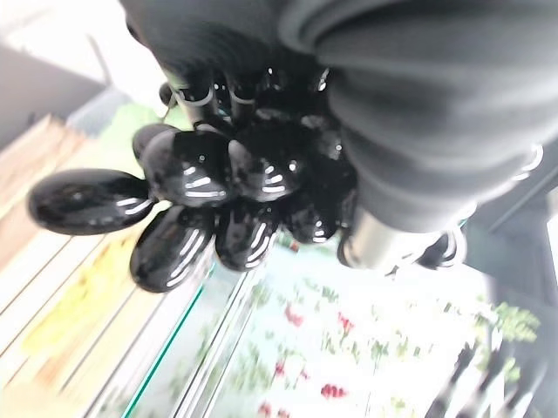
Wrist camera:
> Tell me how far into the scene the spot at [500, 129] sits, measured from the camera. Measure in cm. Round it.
7cm or so.
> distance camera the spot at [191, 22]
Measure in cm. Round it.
I'd say 8cm.
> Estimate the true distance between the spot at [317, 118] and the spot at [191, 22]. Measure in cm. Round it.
It comes to 6cm.
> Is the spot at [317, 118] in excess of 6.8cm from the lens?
yes
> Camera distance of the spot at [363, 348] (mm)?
It's roughly 1052mm from the lens.
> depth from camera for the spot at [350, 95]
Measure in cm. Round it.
About 7cm.
